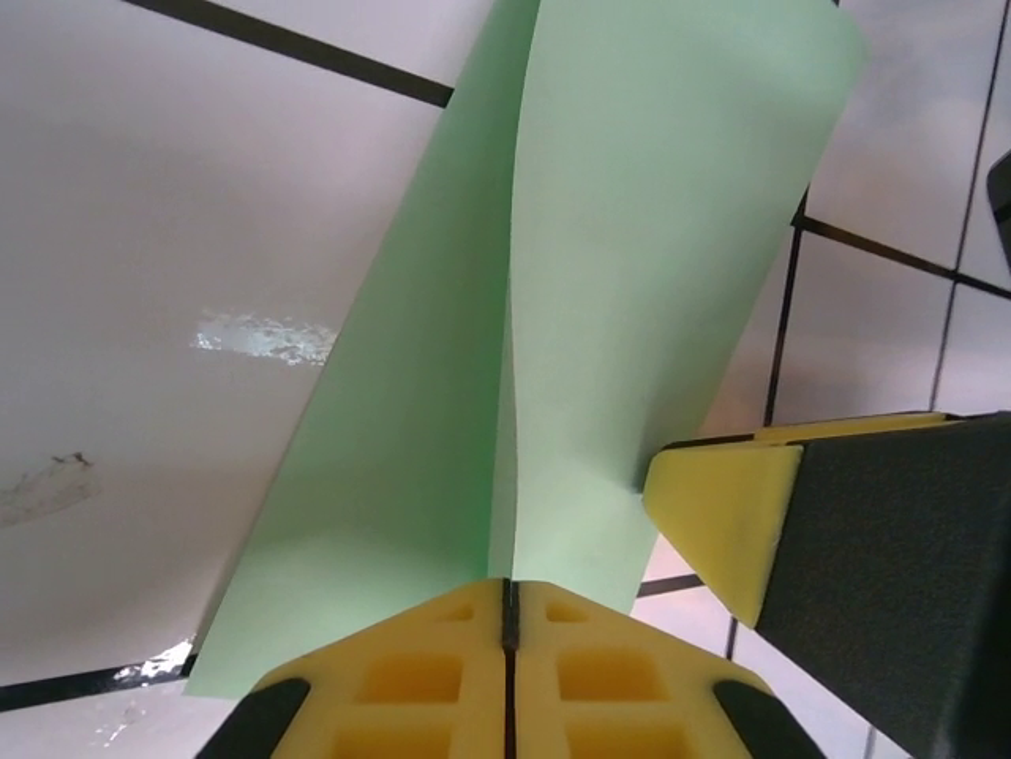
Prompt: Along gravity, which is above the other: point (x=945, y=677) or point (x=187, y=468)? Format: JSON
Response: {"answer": "point (x=945, y=677)"}

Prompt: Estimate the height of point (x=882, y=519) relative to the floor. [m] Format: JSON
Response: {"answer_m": 0.057}

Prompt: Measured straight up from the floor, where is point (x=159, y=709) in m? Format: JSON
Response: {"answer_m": 0.000}

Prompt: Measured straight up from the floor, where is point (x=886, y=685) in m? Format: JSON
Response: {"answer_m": 0.064}

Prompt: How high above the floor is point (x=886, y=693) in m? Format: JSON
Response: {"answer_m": 0.064}

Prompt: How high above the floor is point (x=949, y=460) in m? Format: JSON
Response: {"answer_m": 0.063}

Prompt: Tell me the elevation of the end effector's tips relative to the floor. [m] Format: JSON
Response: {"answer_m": 0.033}

